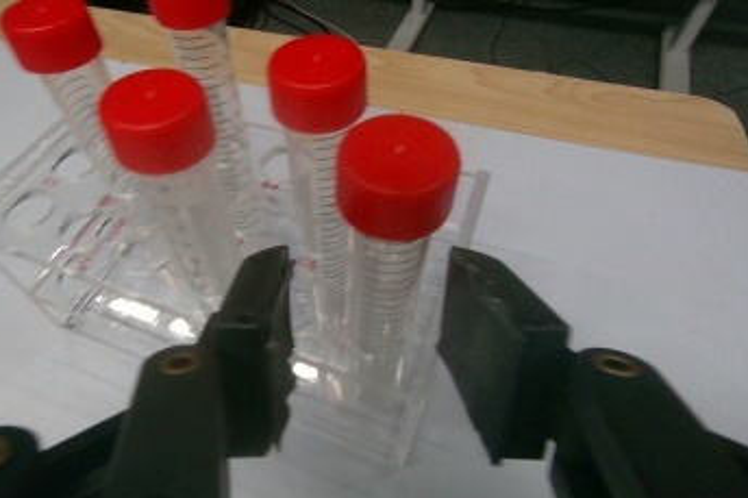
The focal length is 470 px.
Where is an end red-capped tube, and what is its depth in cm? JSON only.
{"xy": [316, 70], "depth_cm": 9.2}
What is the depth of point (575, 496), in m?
0.07
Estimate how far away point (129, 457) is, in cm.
5.2
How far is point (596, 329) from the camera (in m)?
0.20
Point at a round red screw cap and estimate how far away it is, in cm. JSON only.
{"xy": [401, 153], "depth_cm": 7.5}
